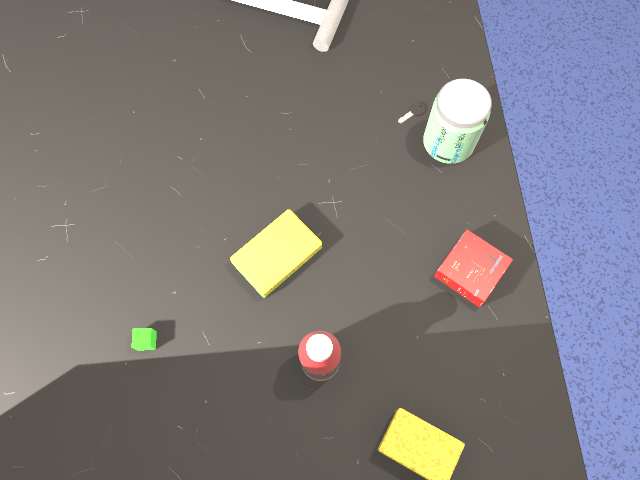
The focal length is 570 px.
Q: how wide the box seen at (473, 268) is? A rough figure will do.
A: Something like 73 mm.
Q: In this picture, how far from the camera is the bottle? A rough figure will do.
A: Maybe 646 mm.
